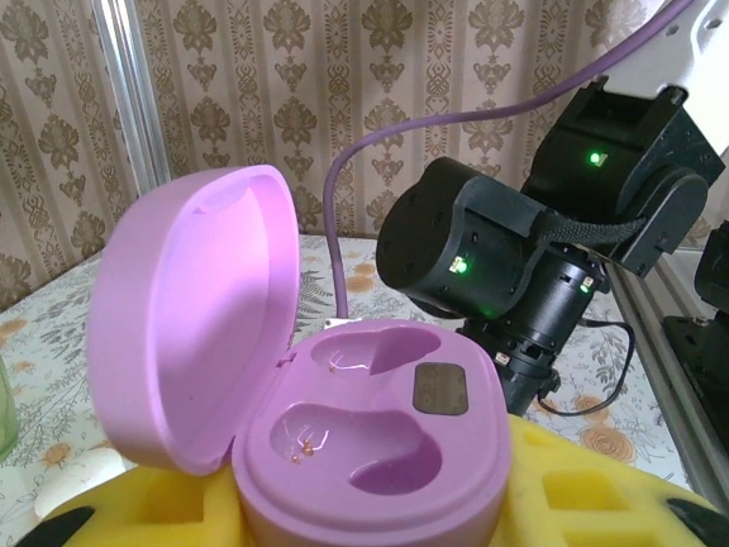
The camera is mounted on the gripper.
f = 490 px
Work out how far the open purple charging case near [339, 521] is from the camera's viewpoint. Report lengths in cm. Around 6.2 cm
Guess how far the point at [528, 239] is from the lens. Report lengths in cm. Around 23.9 cm
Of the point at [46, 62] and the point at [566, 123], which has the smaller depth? The point at [566, 123]
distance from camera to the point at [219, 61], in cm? Around 72.2 cm
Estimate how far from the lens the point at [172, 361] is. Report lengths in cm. Around 7.9 cm
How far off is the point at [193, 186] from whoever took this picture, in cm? Around 7.5 cm
